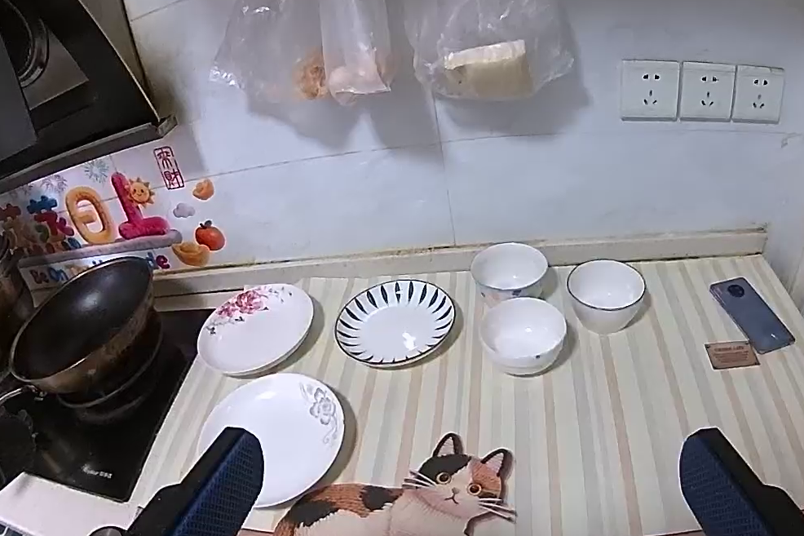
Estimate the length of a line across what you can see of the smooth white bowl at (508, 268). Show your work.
Physical span ≈ 11.2 cm
Edges: (474, 278), (547, 263)
Span in pixels = √((547 − 474)² + (278 − 263)²) = 75 px
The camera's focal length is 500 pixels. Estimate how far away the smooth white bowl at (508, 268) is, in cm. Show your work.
Distance from the camera = focal length × physical span ÷ span in pixels = 500 × 11.2 ÷ 75 = 74.7 cm
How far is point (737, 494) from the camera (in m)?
0.086
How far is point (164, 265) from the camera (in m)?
0.868
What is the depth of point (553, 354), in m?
0.627
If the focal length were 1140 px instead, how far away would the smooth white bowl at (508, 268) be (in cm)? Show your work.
Distance from the camera = focal length × physical span ÷ span in pixels = 1140 × 11.2 ÷ 75 = 170.2 cm
